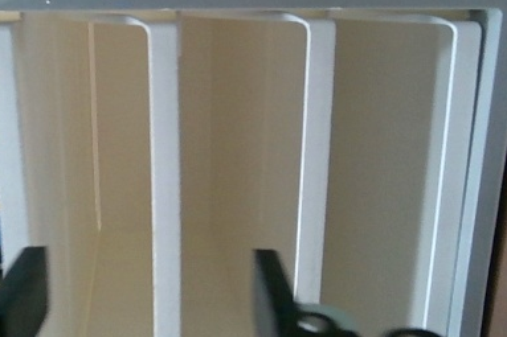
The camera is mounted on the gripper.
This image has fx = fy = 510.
the drawer fronts at x=164, y=156 lateral displacement: 4 mm to the right
camera range to the drawer fronts at x=164, y=156: 220 mm
